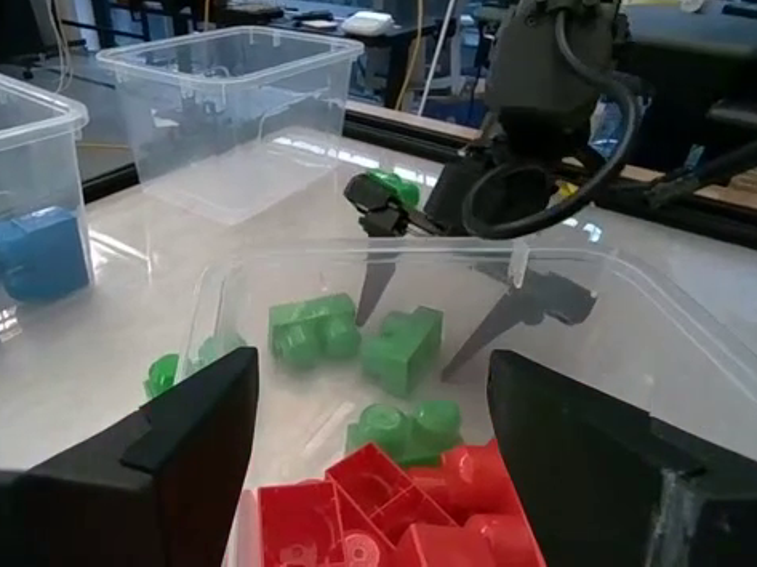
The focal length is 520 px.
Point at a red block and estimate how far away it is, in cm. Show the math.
Pixel: (300, 518)
Edge pixels: (261, 528), (339, 523)
Size in pixels = √((339 - 261)² + (528 - 523)²) = 78 px
Real size ≈ 3.4 cm
Depth = focal length · real size / size in pixels = 520 · 3.4 / 78 = 22.7 cm
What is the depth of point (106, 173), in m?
0.600
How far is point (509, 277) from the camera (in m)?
0.259
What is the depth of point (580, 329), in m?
0.263
